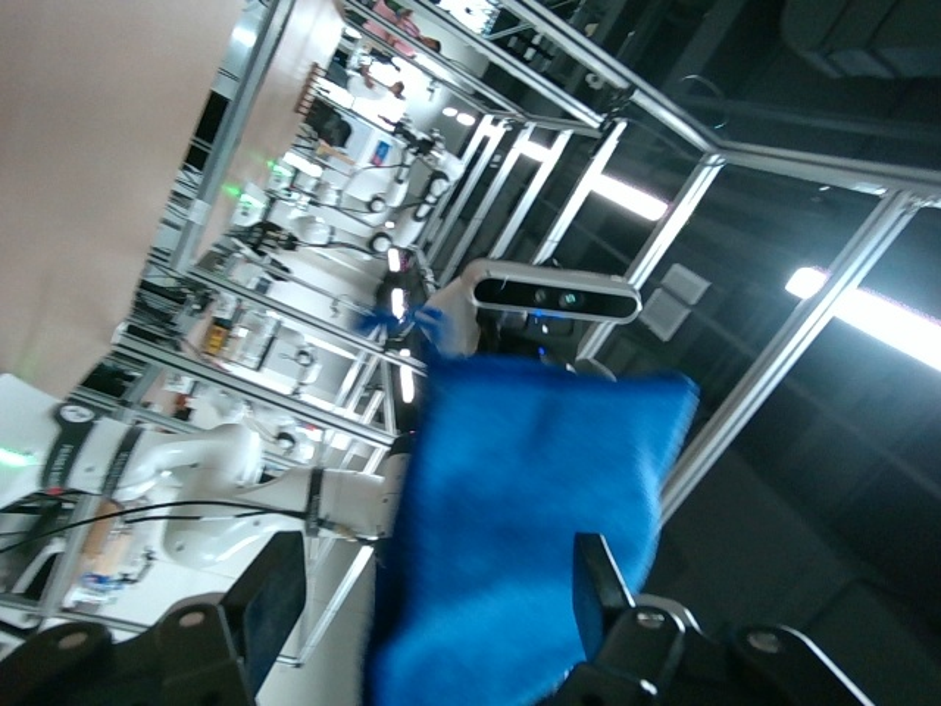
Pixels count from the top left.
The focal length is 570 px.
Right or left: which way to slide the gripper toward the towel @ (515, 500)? right
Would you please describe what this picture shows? A tilted view of a robotics workspace shows a blue cloth near black gripper fingers, with a white robot arm, metal framing and bright ceiling lights around it.
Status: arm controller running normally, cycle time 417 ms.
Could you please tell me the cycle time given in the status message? The reported cycle time is 417 ms.
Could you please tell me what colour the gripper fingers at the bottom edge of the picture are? Black
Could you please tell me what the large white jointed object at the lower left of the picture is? A robot arm
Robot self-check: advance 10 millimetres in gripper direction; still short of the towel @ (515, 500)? yep
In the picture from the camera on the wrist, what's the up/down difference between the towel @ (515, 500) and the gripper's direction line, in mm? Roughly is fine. 14 up
